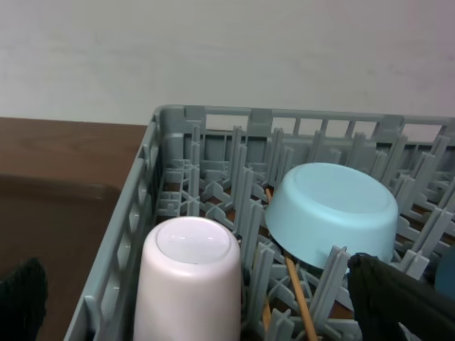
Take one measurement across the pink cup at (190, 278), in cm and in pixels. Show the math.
Actual size: about 5.8 cm
Opposite edges: (138, 278), (241, 278)
Apparent size = 241 - 138 = 103 px
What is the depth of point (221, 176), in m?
0.448
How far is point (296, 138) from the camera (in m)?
0.443
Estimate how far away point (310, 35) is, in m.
0.510
